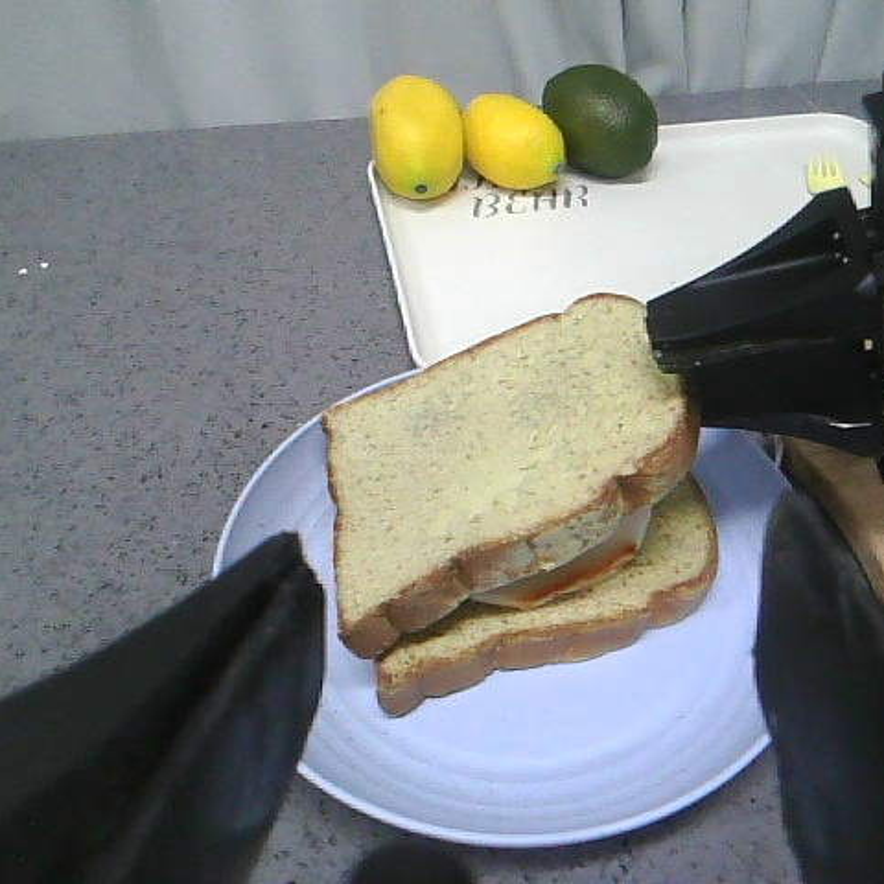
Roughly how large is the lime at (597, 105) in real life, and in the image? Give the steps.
True size ≈ 7.8 cm
Edge pixels: (579, 65), (629, 174)
Apparent size = √((629 − 579)² + (174 − 65)²) = 120 px
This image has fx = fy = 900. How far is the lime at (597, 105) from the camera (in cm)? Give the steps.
Depth = focal length × true size / apparent size = 900 × 7.8 / 120 = 58.5 cm
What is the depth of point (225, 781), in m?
0.09
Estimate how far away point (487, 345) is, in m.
0.36
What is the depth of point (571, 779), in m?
0.30
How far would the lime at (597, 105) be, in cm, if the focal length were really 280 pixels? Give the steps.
Depth = focal length × true size / apparent size = 280 × 7.8 / 120 = 18.2 cm
